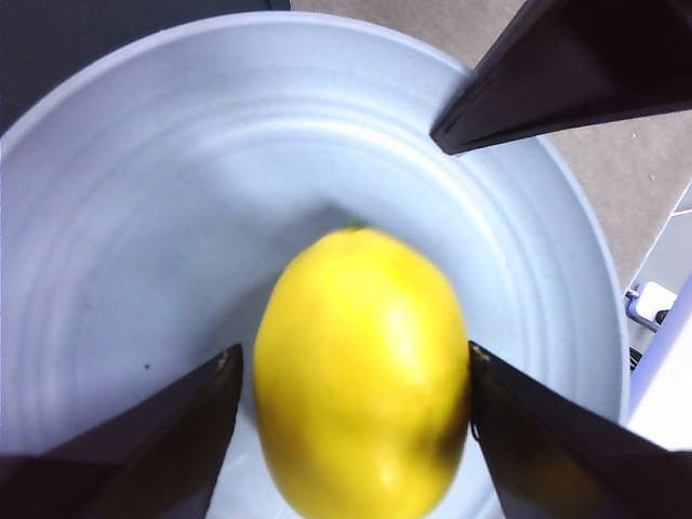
vector from the fingertips to the lemon, camera axes (x right, y down, z forward), in cm? 0.2, 0.3, -2.3
